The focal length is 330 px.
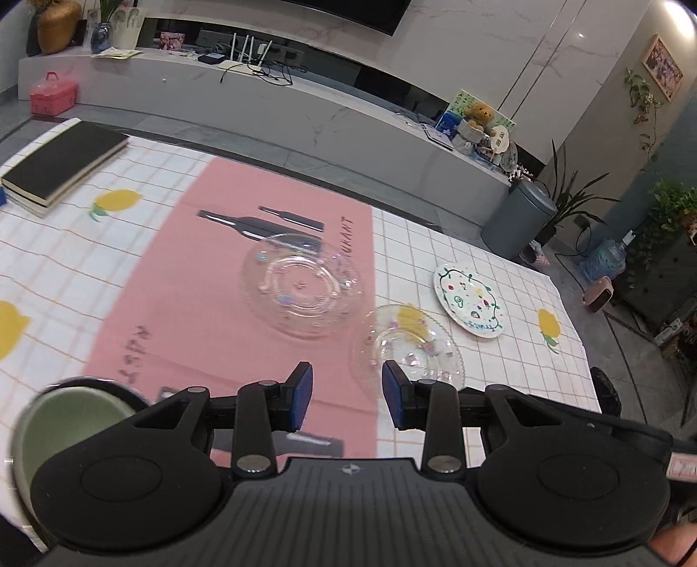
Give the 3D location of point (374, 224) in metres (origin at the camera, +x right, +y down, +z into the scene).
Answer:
(0.042, -0.111, 0.530)

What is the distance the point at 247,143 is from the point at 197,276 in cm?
123.4

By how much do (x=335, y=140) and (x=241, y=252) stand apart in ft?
3.926

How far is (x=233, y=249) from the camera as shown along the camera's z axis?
1.241 ft

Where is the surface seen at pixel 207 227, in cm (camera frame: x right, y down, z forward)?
(-18.1, -8.2, 38.3)

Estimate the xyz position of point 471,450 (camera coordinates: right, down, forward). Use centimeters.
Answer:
(14.1, 18.2, 32.4)

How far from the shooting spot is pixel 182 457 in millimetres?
57

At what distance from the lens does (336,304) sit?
38.7 centimetres

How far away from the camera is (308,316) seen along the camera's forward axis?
35.9cm

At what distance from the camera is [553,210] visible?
131.6 centimetres

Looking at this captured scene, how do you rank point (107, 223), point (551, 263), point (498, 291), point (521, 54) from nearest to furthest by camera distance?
1. point (107, 223)
2. point (498, 291)
3. point (521, 54)
4. point (551, 263)

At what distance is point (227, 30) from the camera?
114.1 cm

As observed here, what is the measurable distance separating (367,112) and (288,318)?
4.249 feet

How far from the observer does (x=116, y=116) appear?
1127mm

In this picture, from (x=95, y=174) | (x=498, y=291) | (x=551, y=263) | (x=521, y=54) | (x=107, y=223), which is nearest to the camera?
(x=107, y=223)

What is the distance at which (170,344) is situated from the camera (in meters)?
0.272

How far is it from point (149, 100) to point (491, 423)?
5.831 ft

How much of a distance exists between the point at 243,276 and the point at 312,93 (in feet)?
4.013

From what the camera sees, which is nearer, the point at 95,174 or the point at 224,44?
the point at 95,174

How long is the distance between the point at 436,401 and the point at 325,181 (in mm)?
1370

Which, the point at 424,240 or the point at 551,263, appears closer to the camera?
the point at 424,240

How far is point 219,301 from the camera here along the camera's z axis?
32.5cm
